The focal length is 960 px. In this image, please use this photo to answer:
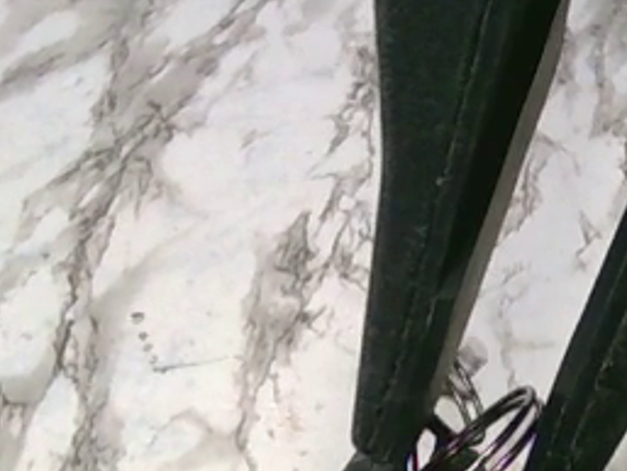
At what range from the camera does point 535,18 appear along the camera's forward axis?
0.104 meters

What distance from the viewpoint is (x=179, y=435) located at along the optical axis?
445 mm

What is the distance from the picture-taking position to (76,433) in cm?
46.1

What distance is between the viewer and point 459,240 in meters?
0.104

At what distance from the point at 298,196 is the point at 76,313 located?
127mm

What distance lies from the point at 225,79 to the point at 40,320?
180 mm

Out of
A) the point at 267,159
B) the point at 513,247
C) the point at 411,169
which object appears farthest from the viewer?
the point at 267,159

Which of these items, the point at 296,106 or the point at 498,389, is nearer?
the point at 498,389

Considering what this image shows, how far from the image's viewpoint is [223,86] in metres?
0.587

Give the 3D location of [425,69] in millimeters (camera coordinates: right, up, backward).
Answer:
(11, 16, -93)

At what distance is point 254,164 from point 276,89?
0.058 m

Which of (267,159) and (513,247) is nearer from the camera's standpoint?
(513,247)

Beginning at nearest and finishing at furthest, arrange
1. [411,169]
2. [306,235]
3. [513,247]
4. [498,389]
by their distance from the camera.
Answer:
1. [411,169]
2. [498,389]
3. [513,247]
4. [306,235]

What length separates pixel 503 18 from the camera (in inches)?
3.52

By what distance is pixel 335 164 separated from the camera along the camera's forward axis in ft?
1.728

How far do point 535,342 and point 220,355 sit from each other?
0.493 feet

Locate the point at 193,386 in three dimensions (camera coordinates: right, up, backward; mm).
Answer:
(-56, -72, -460)

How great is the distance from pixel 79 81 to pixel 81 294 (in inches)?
6.45

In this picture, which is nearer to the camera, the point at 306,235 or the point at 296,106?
the point at 306,235

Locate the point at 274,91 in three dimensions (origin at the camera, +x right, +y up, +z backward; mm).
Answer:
(-21, 82, -574)

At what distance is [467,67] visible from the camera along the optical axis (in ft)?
0.302

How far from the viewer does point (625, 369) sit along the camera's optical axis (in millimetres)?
99

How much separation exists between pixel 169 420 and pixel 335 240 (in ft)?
0.399
